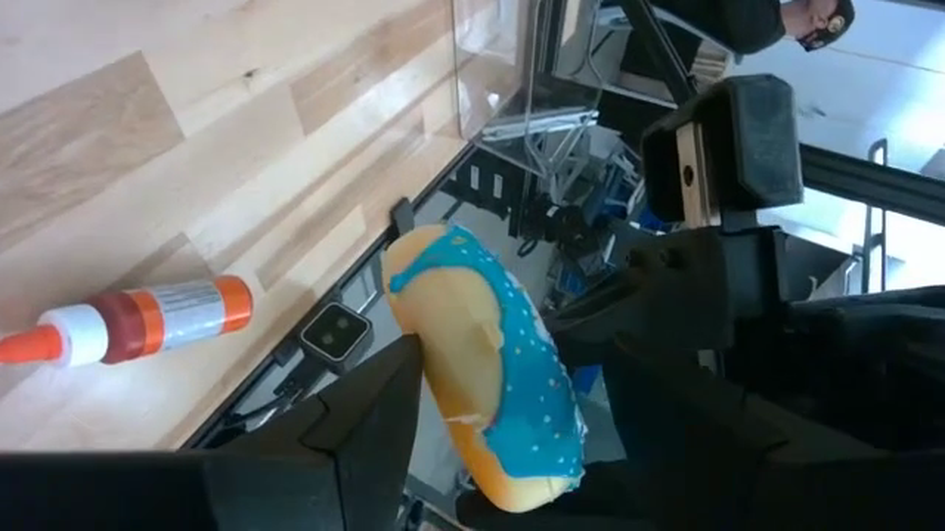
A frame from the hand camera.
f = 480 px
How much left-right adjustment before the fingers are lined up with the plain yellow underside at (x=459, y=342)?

0.014 m to the left

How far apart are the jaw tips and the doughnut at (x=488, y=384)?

0.011 m

